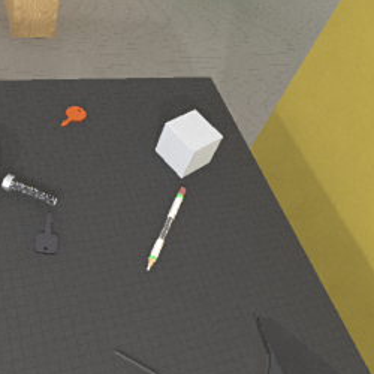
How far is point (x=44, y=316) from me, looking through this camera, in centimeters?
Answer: Close to 49.4cm.
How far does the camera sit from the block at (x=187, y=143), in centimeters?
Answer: Maybe 62.6cm.
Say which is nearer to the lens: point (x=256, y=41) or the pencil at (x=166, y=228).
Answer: the pencil at (x=166, y=228)
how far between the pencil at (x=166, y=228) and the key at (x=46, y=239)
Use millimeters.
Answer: That's roughly 143mm.
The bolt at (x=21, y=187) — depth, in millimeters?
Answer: The camera is 560mm from the bolt at (x=21, y=187).
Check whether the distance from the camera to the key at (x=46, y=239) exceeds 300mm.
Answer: yes
